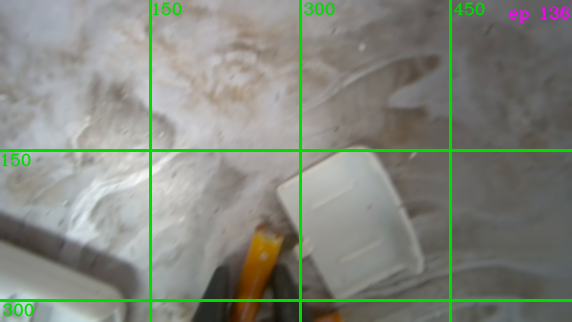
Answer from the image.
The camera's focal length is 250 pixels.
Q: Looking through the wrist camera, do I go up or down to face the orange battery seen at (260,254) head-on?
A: up
